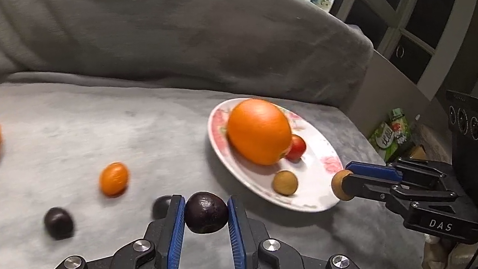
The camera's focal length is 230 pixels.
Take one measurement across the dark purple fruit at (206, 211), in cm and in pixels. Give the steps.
Actual size ≈ 2.2 cm
Opposite edges: (206, 191), (206, 233)
Apparent size = 233 − 191 = 42 px
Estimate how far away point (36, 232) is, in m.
0.13
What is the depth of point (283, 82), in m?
0.40
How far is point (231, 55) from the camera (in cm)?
31.9
